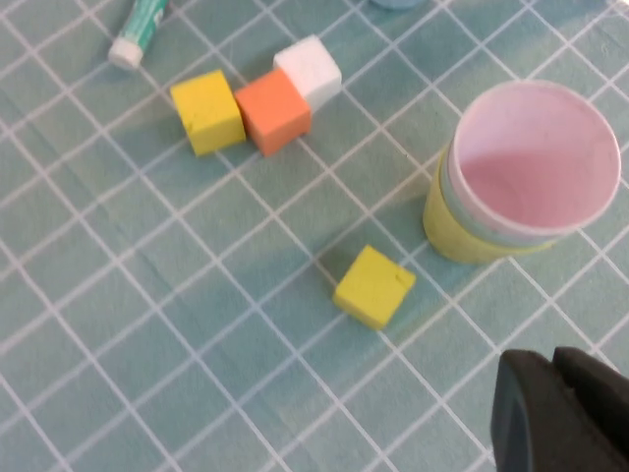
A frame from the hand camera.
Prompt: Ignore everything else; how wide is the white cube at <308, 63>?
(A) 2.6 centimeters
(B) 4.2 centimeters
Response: (B) 4.2 centimeters

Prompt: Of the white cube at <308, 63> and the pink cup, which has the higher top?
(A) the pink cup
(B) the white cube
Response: (A) the pink cup

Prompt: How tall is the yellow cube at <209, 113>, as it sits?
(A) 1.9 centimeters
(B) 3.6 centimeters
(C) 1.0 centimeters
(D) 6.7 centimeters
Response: (B) 3.6 centimeters

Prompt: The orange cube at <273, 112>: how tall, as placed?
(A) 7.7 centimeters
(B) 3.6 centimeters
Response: (B) 3.6 centimeters

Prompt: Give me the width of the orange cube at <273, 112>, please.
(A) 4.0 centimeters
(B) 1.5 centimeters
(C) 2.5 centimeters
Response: (A) 4.0 centimeters

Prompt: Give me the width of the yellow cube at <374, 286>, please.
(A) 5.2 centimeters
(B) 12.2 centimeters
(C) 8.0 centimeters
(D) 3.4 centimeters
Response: (D) 3.4 centimeters

